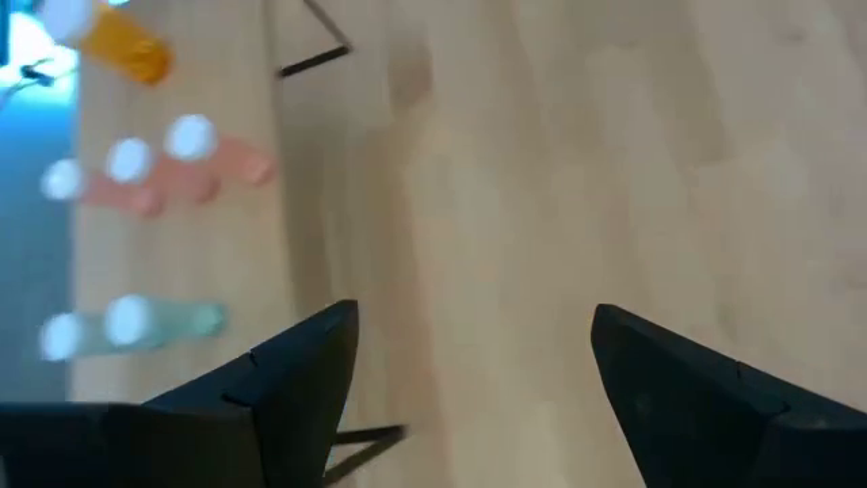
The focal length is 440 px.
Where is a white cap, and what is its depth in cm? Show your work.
Pixel: (191, 136)
Opposite edges: (165, 137), (217, 137)
Span in the image = 217 − 165 = 52 px
Real span ≈ 3.1 cm
Depth = focal length × real span / span in the image = 440 × 3.1 / 52 = 26.2 cm
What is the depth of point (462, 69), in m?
0.434
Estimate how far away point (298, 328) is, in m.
0.088
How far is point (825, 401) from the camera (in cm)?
6.1
